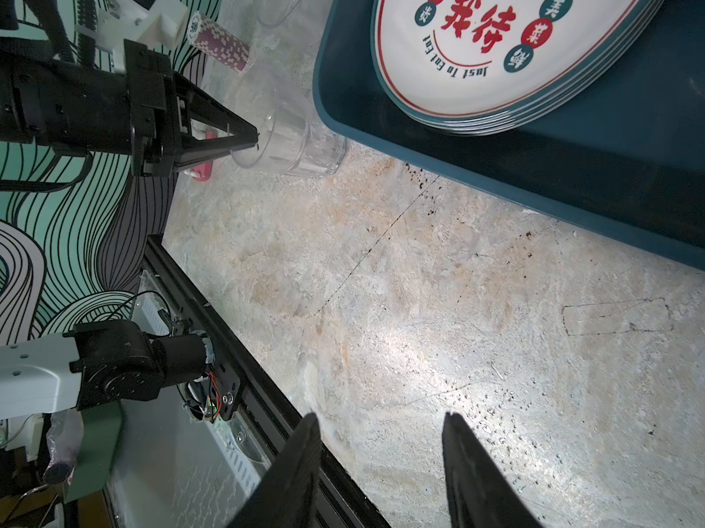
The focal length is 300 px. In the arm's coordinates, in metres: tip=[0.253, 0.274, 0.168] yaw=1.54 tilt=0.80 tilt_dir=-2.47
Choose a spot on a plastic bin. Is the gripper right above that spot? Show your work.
Plastic bin: at (657, 162)
Spot straight below the gripper: (376, 429)
Gap right in the image ≈ 0.102 m
Gap up in the image ≈ 0.113 m
Image right, in the arm's axes = (cos(yaw), sin(yaw)) = (cos(1.54), sin(1.54)) = (0.031, 1.000)
Image up, in the arm's axes = (-sin(yaw), cos(yaw)) = (-1.000, 0.031)
Move = gap right × image right + gap up × image up = 0.102 × (0.031, 1.000) + 0.113 × (-1.000, 0.031) = (-0.110, 0.106) m
New position = tip + move = (0.253, 0.274) + (-0.110, 0.106) = (0.143, 0.380) m
Distance to move = √((-0.110)² + 0.106²) = 0.153 m
Lined up (within 0.02 m)? 0.153 ≥ 0.02, so no
